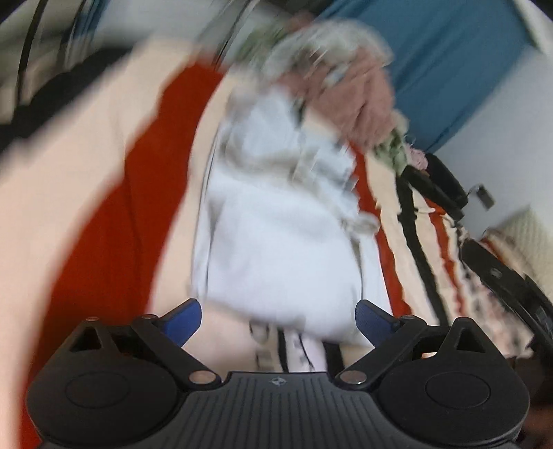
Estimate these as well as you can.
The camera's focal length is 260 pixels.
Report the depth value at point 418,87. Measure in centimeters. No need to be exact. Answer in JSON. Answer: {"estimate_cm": 141}
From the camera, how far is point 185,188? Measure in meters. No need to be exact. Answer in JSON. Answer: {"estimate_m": 0.25}
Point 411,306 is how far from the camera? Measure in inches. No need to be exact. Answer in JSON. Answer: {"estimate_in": 16}
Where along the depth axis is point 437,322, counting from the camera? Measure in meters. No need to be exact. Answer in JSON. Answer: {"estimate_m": 0.43}
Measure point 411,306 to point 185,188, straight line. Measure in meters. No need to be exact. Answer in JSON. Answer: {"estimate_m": 0.40}
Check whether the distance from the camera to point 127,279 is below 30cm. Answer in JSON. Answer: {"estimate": true}
